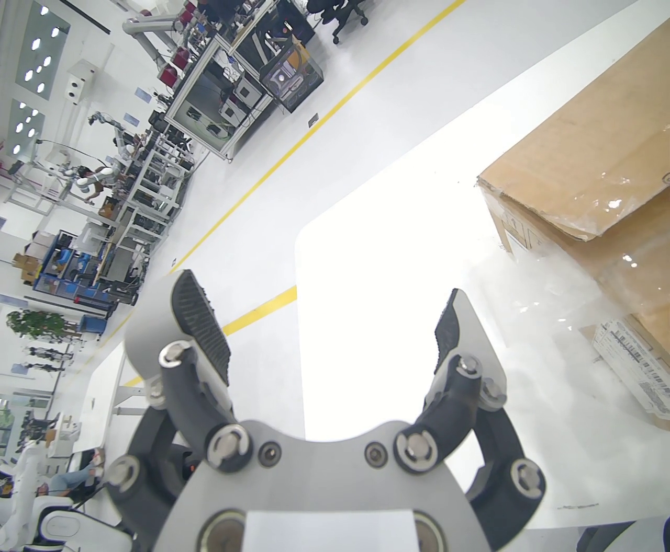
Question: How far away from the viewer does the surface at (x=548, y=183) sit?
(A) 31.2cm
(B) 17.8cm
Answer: (B) 17.8cm

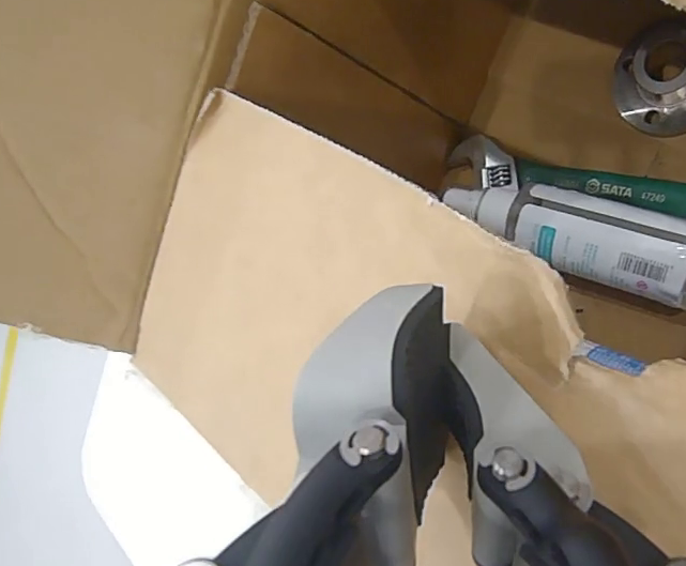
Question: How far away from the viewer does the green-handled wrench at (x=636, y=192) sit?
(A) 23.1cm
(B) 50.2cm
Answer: (A) 23.1cm

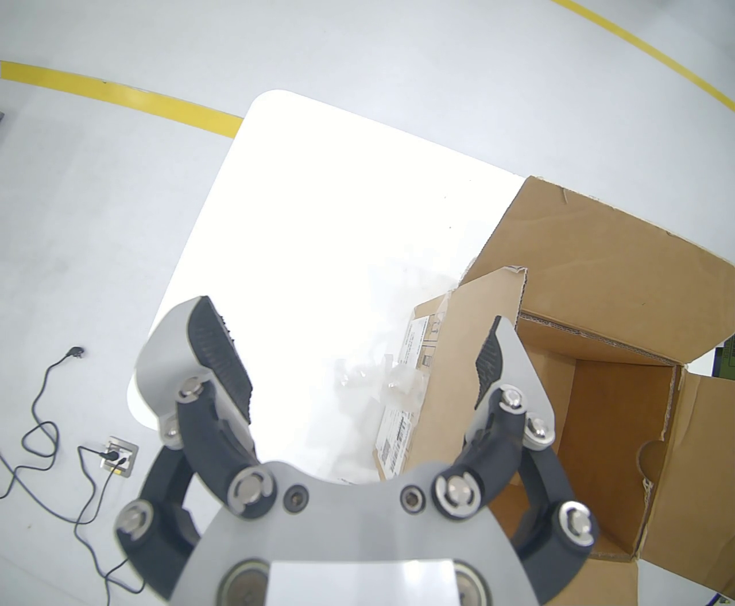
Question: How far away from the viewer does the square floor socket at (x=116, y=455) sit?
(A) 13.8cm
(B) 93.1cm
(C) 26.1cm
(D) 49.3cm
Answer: (B) 93.1cm

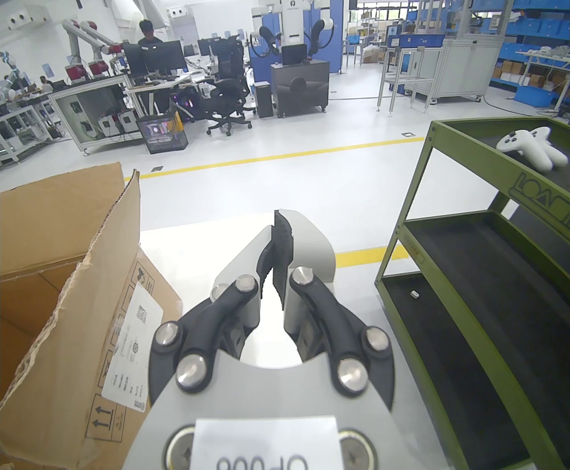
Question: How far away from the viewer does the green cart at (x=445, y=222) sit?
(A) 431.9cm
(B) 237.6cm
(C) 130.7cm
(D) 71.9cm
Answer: (D) 71.9cm

